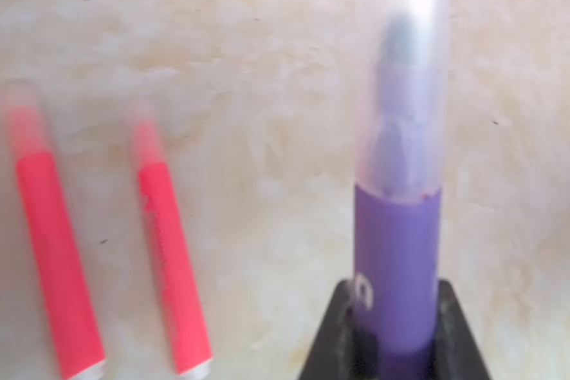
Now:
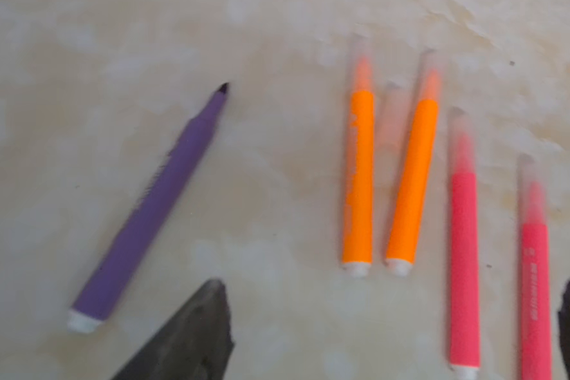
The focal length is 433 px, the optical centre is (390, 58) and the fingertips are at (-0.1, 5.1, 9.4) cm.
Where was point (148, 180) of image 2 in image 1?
out of view
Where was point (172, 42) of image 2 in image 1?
out of view
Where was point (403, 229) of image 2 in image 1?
out of view
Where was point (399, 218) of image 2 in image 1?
out of view
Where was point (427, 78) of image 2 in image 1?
out of view
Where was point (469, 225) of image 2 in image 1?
[51, 213]
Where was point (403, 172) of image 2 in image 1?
out of view
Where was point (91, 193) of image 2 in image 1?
out of view
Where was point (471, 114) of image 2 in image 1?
[34, 79]
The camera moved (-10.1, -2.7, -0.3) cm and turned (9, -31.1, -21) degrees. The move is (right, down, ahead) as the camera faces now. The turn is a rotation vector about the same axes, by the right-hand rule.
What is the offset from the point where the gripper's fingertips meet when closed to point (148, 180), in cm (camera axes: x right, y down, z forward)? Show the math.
In image 1: out of view, so can't triangulate
Depth ≈ 22.8 cm
Right of the camera ≈ -12.7 cm
Down from the camera ≈ 6.0 cm
Offset = (right, down, depth) - fingertips = (-12.7, 6.0, 22.8) - (-0.1, 5.1, 9.4) = (-12.6, 0.9, 13.4) cm
If I closed now, would that point be between the fingertips? no
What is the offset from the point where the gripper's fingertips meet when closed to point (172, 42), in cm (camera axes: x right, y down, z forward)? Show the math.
In image 1: out of view, so can't triangulate
Depth ≈ 26.7 cm
Right of the camera = (x - centre x) × depth / focal length = (172 - 390) × 26.7 / 433 = -13.4 cm
Down from the camera = (y - centre y) × depth / focal length = (42 - 58) × 26.7 / 433 = -1.0 cm
Offset = (right, down, depth) - fingertips = (-13.4, -1.0, 26.7) - (-0.1, 5.1, 9.4) = (-13.3, -6.1, 17.3) cm
If I closed now, would that point be between the fingertips? no
